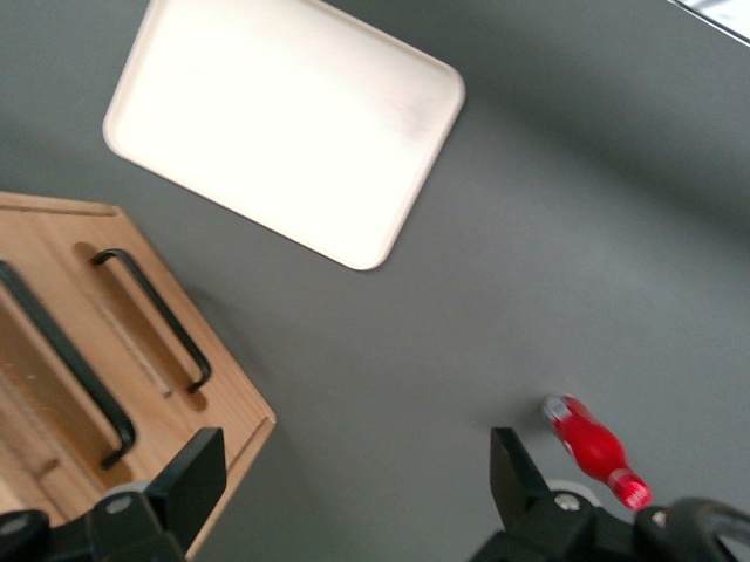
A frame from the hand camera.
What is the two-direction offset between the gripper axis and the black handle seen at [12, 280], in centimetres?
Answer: left 24.0 cm, up 3.5 cm
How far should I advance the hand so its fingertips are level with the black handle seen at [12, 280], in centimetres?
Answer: 15.2 cm
